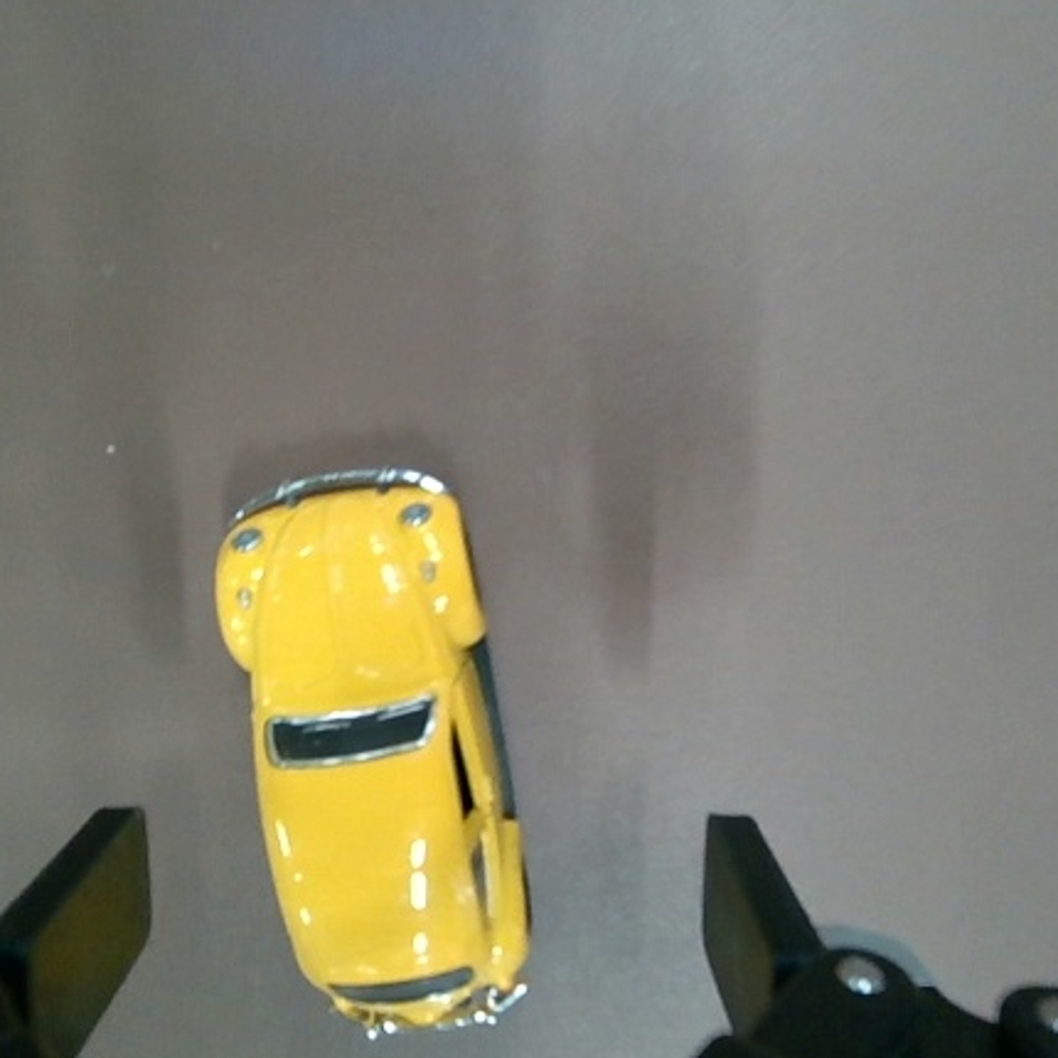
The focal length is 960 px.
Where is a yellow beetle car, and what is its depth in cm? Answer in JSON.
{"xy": [353, 621], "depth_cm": 16.3}
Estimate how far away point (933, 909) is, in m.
0.195
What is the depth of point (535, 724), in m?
0.191
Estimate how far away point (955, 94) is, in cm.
17.0
